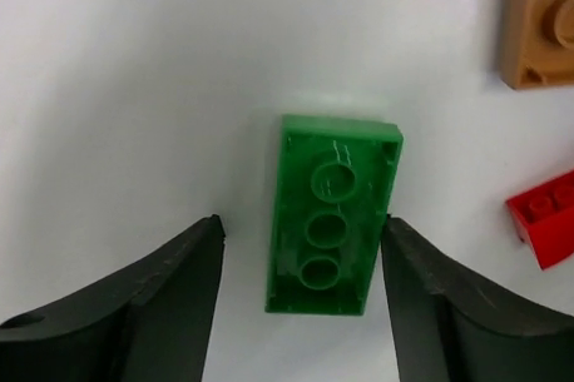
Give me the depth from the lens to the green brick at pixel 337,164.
12.9 centimeters
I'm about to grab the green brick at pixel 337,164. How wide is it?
3.0 centimeters
